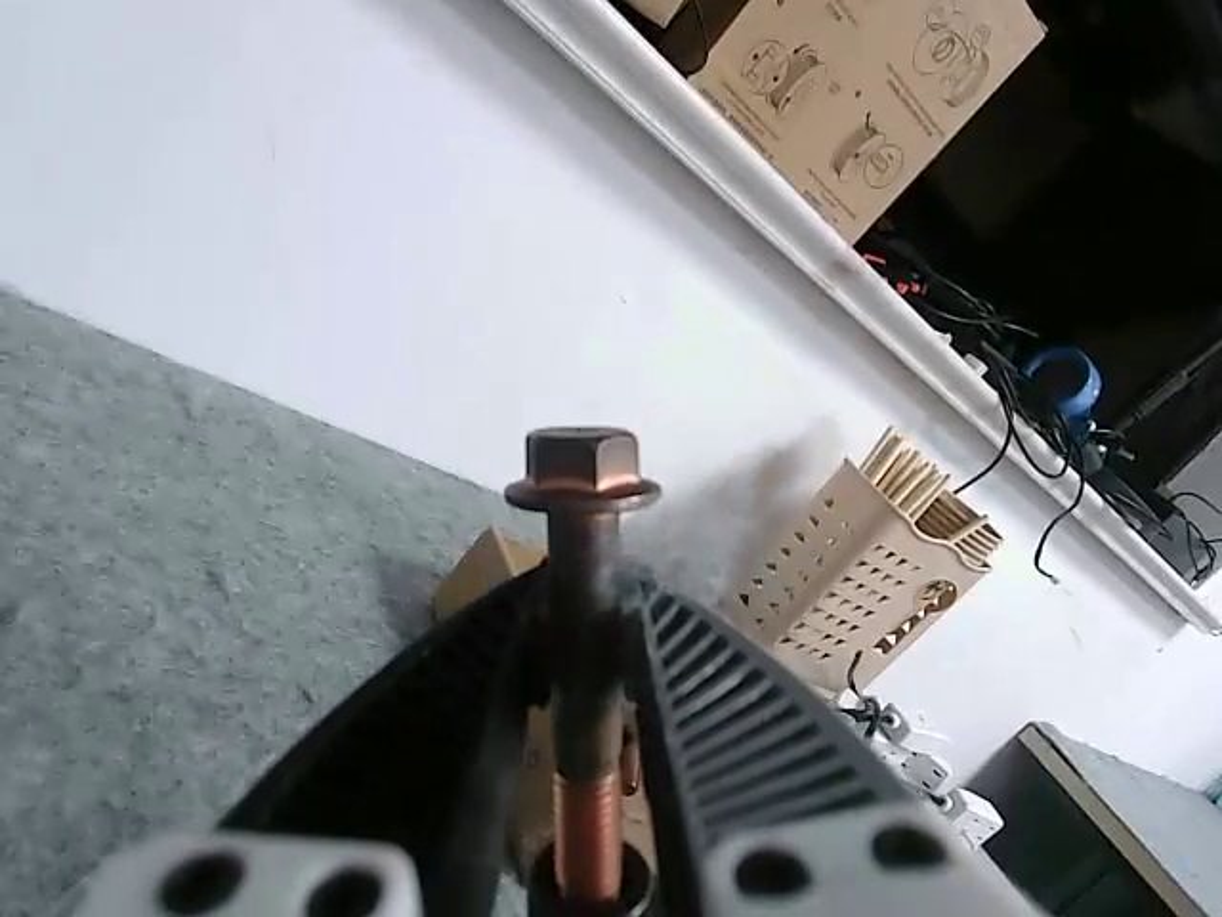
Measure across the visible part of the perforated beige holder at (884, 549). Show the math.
True size ≈ 12.4 cm
Edges: (804, 512), (922, 631)
Apparent size = √((922 − 804)² + (631 − 512)²) = 168 px
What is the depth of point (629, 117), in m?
0.45
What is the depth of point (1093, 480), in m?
0.82
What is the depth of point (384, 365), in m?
0.48
